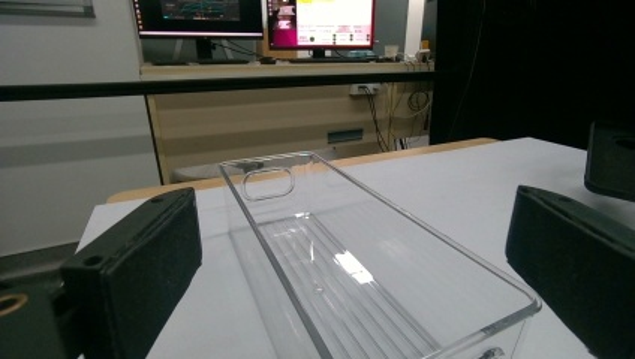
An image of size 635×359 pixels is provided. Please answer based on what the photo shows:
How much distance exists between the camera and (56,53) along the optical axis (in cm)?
109.8

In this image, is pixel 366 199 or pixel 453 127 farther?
pixel 453 127

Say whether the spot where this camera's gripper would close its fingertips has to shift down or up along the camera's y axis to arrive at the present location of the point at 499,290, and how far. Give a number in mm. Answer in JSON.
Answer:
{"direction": "down", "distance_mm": 47}

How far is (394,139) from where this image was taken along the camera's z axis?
1862mm

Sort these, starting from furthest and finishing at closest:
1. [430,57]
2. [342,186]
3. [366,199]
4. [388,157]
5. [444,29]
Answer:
1. [430,57]
2. [444,29]
3. [388,157]
4. [342,186]
5. [366,199]

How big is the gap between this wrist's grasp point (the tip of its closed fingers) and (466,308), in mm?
120

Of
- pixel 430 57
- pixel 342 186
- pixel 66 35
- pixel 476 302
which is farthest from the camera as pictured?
pixel 430 57

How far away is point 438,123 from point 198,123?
114.2cm

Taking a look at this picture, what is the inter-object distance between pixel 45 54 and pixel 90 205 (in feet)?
1.877

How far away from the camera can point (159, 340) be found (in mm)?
213

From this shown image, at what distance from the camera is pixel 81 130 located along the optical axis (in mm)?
1207

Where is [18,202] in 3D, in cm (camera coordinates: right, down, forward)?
(-111.6, 8.8, 119.9)

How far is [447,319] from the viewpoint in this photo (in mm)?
201

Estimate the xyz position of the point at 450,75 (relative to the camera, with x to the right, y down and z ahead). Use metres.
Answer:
(0.602, -0.476, 1.482)

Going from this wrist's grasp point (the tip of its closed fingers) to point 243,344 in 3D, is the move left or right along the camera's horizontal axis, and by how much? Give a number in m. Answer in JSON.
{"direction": "left", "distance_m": 0.058}

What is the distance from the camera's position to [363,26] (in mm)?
1858

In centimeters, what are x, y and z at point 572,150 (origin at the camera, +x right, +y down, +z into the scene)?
(47.3, -5.4, 59.9)

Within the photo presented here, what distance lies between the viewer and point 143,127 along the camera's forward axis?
129.0 centimetres

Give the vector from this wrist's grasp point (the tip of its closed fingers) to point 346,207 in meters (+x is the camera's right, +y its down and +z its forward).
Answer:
(0.016, 0.017, 0.176)

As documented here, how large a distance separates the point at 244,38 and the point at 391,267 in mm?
1753

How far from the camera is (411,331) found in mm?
216

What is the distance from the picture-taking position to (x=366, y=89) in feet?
5.464

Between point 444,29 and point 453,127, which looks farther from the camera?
point 453,127

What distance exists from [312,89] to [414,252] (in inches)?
56.45

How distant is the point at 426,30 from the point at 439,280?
370.0 cm

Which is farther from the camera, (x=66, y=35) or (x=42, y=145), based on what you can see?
(x=42, y=145)

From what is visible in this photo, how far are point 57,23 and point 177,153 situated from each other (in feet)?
1.930
